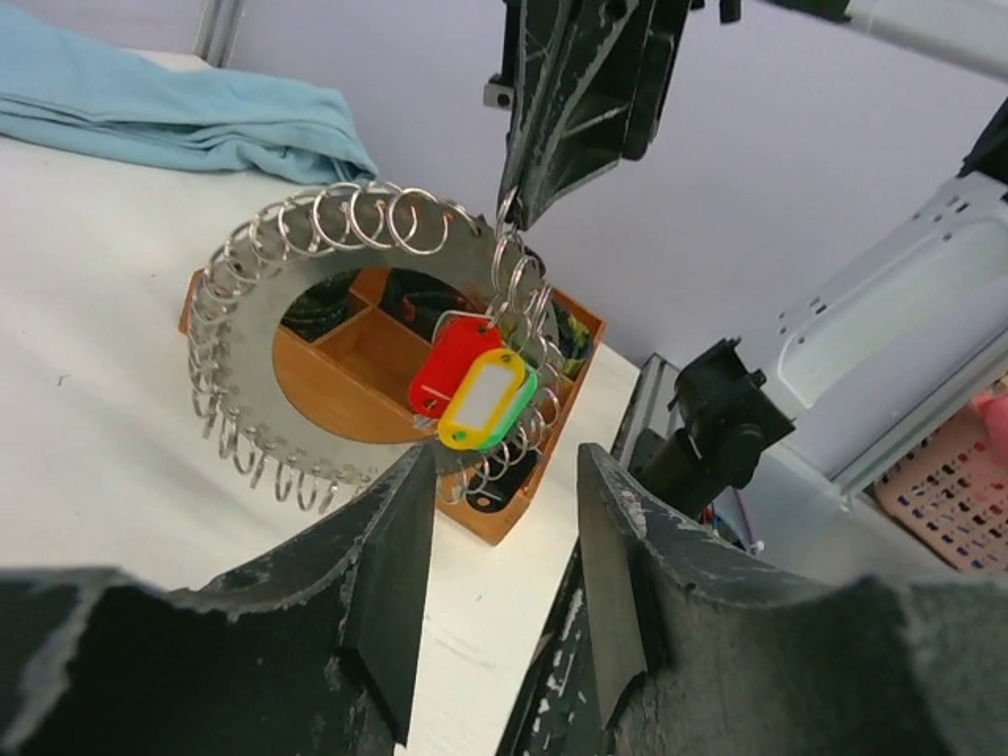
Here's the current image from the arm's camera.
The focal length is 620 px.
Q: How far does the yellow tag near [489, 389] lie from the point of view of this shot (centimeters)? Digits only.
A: 23.0
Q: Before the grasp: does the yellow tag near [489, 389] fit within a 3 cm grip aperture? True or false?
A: true
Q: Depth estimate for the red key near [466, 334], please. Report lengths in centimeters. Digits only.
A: 22.6
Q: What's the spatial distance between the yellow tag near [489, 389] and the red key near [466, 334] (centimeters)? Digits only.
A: 2.2
